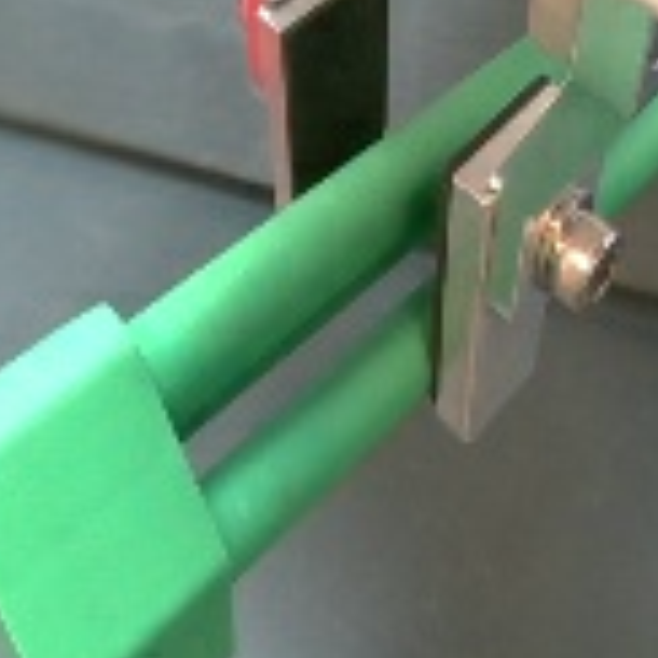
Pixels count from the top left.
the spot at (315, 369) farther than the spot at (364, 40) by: 13 centimetres
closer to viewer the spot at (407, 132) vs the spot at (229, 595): The spot at (229, 595)
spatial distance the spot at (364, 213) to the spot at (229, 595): 5 centimetres
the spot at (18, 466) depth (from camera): 9 centimetres
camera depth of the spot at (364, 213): 12 centimetres
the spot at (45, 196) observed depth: 32 centimetres
